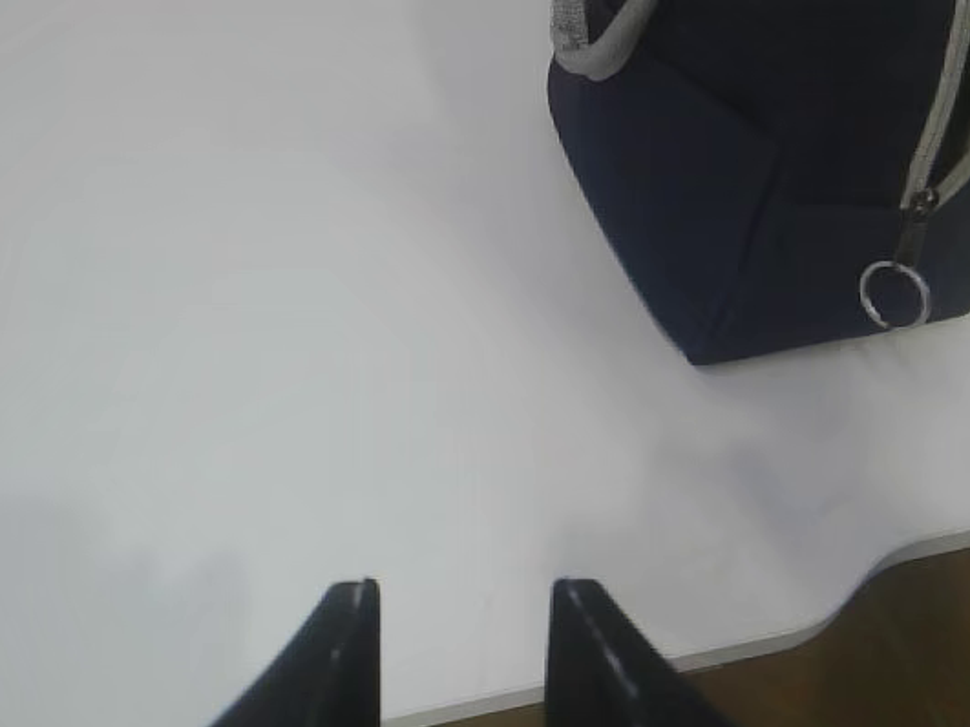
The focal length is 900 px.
Q: The zipper at x=923, y=196 sideways from the fingers: how far?
(A) left: 17.4cm
(B) right: 17.4cm
A: B
Q: Sideways adjustment for the bag at x=780, y=156?
(A) right: 11.6cm
(B) left: 11.6cm
A: A
